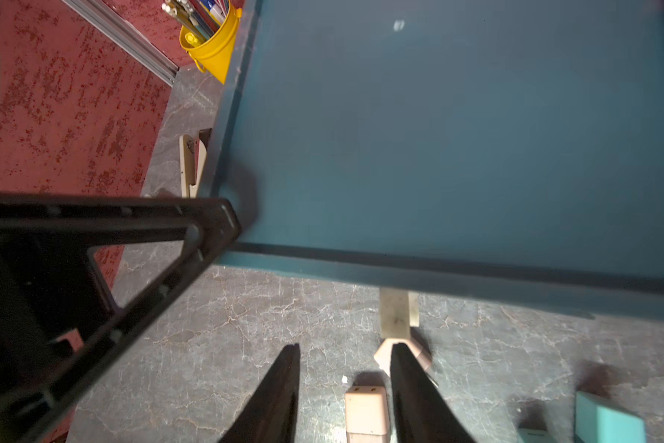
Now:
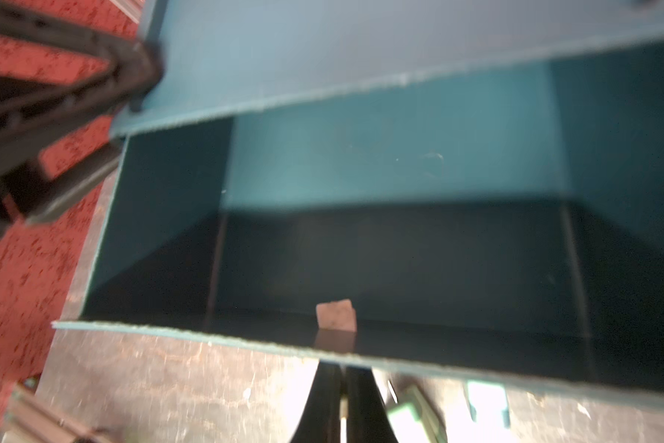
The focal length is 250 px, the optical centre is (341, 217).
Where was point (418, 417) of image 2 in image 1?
out of view
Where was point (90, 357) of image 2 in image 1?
[116, 423]
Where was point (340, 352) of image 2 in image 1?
moved
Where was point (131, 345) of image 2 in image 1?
[160, 412]
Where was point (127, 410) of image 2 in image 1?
out of view
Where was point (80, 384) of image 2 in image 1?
out of view
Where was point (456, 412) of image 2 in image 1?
out of view
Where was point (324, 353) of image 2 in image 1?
moved
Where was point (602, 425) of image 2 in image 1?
out of view
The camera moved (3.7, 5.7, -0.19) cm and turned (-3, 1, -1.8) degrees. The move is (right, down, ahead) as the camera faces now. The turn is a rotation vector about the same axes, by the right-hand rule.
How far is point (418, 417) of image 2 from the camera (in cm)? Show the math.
In image 1: out of view, so can't triangulate
Depth ≈ 19.6 cm
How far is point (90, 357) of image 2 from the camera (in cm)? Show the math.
In image 1: (116, 423)
Lens distortion: small, but non-square pixels can throw off triangulation
Depth ≈ 39.4 cm
